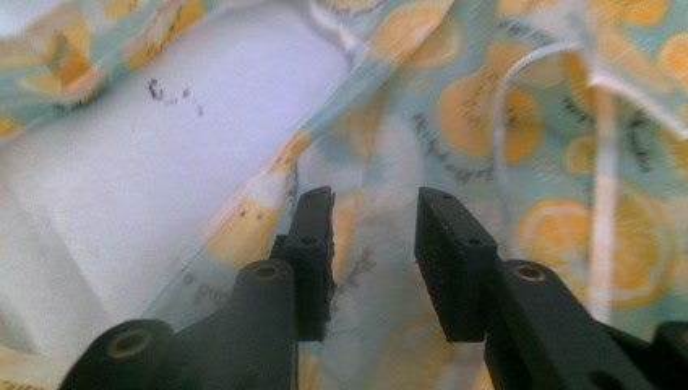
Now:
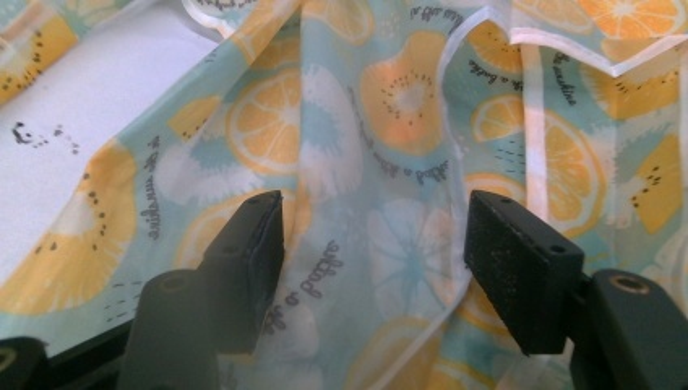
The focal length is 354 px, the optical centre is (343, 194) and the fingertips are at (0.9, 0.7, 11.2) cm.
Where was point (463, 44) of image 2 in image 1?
[562, 78]
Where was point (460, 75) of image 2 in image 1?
[554, 110]
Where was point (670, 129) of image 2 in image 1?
out of view
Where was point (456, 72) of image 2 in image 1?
[552, 106]
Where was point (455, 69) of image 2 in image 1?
[551, 102]
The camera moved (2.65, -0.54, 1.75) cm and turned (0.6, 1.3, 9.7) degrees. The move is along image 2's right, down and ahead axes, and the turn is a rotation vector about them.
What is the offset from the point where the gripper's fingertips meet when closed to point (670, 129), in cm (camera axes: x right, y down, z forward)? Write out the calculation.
In image 1: out of view, so can't triangulate
Depth by eye ≈ 11.9 cm
Right of the camera = (x − centre x) × depth / focal length = (670 − 343) × 11.9 / 354 = 11.0 cm
Down from the camera = (y − centre y) × depth / focal length = (129 − 194) × 11.9 / 354 = -2.2 cm
From the fingertips = (right, down, depth) − fingertips = (11.0, -2.2, 11.9) − (0.9, 0.7, 11.2) = (10.1, -2.9, 0.7) cm
Between the fingers? no
